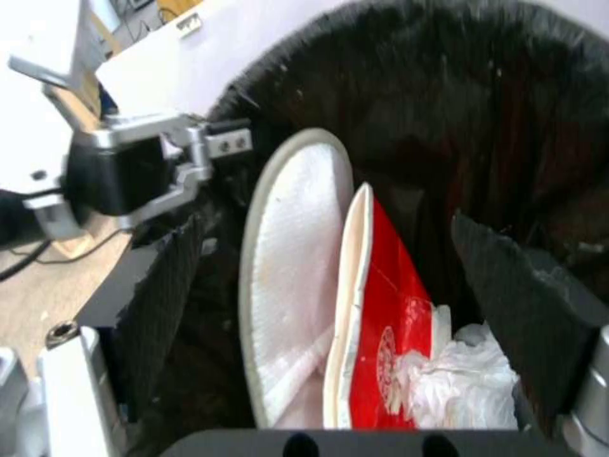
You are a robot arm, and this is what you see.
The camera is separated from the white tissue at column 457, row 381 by 24.7 cm.
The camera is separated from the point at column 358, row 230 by 24.1 cm.
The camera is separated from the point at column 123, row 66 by 56.3 cm.
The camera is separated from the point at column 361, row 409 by 20.9 cm.
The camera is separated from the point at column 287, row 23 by 49.8 cm.
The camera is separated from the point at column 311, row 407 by 23.9 cm.
